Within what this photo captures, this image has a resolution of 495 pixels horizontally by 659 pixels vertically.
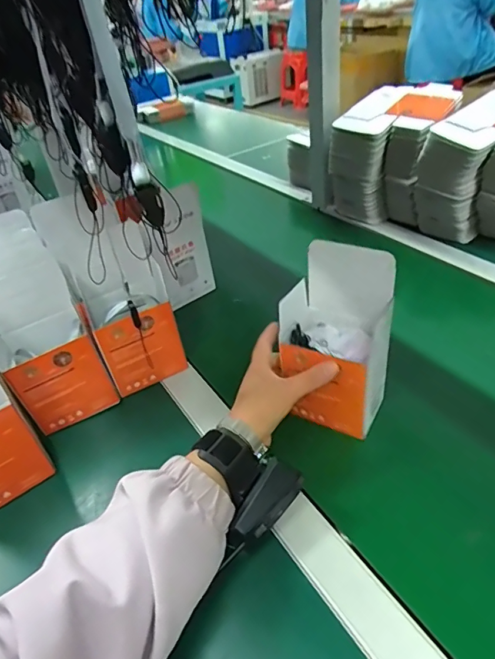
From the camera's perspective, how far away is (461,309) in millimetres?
836

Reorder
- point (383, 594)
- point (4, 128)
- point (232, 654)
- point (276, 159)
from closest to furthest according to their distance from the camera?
1. point (383, 594)
2. point (4, 128)
3. point (232, 654)
4. point (276, 159)

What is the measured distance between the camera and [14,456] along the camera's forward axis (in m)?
0.42

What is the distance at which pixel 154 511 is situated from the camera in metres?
0.33

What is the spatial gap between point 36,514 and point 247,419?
0.24 m

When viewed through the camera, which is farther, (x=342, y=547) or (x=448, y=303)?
(x=448, y=303)

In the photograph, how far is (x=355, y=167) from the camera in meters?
0.78

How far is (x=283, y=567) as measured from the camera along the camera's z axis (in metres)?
0.56

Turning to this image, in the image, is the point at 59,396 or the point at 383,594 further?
the point at 59,396

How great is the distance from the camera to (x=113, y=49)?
0.622 ft

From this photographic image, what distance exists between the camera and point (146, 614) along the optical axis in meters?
0.29

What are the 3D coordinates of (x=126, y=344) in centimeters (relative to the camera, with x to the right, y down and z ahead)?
(-13.1, 1.6, 49.1)

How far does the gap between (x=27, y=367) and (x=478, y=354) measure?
2.522 feet

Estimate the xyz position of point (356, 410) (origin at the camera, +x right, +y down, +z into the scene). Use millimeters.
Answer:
(104, 77, 434)

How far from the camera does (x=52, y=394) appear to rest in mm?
470

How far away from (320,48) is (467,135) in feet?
0.86

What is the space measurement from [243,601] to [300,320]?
365 millimetres

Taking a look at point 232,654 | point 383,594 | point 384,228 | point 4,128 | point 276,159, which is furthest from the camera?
point 276,159

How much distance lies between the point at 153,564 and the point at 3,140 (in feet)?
1.41

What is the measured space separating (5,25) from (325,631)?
663mm

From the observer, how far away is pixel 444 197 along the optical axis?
2.247ft

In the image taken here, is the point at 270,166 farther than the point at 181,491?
Yes

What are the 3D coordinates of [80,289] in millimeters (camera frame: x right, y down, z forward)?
(-181, -43, 489)
